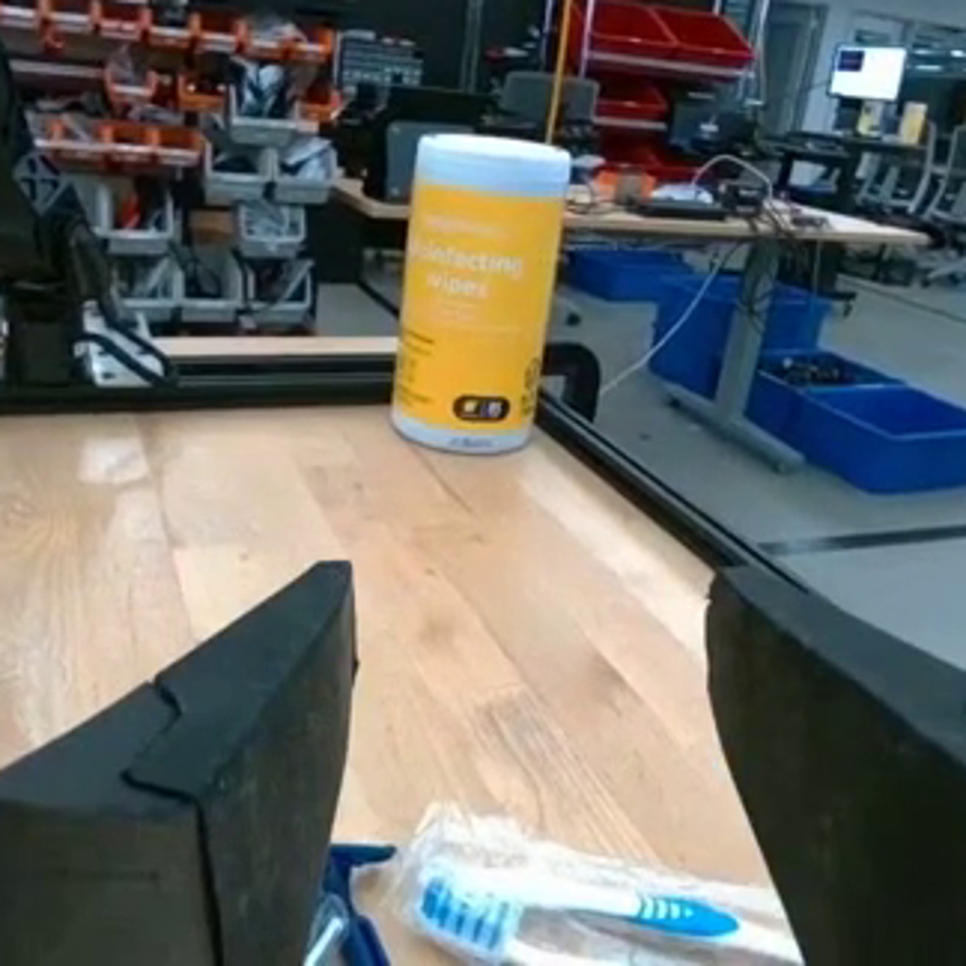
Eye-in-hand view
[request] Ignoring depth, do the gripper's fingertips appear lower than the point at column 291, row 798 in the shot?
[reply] No.
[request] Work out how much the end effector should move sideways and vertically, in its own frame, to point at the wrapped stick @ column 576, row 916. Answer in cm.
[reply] Go 4 centimetres right and 21 centimetres down.
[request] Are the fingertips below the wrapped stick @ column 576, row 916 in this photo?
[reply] No.
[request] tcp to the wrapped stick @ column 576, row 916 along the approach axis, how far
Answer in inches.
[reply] 6 inches or so.
